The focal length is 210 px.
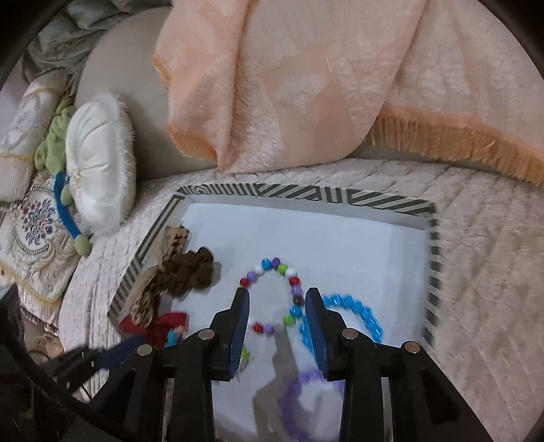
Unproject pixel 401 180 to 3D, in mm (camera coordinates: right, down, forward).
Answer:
(148, -70, 204)

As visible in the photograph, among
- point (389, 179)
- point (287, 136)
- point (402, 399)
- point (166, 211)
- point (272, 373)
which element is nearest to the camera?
point (402, 399)

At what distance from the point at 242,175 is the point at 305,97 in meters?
0.165

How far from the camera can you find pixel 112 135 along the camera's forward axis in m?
0.298

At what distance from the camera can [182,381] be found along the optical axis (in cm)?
5.2

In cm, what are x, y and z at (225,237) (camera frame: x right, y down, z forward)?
(-5.6, -0.4, 24.5)

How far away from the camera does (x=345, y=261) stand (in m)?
0.177

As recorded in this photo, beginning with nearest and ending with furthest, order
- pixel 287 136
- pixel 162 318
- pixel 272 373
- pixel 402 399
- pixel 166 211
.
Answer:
pixel 402 399, pixel 272 373, pixel 162 318, pixel 287 136, pixel 166 211

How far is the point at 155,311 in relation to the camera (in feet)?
0.660

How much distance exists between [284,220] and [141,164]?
1.578ft

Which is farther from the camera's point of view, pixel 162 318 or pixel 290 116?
pixel 290 116

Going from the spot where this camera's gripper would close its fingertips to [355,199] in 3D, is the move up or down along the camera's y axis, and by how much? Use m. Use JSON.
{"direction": "up", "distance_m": 0.075}

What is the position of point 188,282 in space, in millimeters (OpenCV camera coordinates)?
(-90, 44, 207)

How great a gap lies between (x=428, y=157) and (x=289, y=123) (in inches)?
6.84

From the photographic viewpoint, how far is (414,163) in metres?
0.207

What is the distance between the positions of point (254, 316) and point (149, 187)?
47.6cm

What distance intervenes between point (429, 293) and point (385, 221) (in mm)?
84

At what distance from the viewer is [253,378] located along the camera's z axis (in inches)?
5.82

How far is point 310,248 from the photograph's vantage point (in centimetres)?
19.7

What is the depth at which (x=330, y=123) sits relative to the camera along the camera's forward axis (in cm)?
20.1

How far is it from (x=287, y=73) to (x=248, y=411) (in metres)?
0.336

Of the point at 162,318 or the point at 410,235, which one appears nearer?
the point at 410,235

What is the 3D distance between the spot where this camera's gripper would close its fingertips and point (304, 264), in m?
0.069

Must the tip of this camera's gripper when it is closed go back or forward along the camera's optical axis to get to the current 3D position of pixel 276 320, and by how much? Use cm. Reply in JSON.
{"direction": "forward", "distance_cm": 4.1}

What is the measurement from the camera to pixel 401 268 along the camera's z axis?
0.153m

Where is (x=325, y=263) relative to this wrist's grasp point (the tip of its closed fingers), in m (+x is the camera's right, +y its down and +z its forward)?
(0.045, -0.017, 0.054)
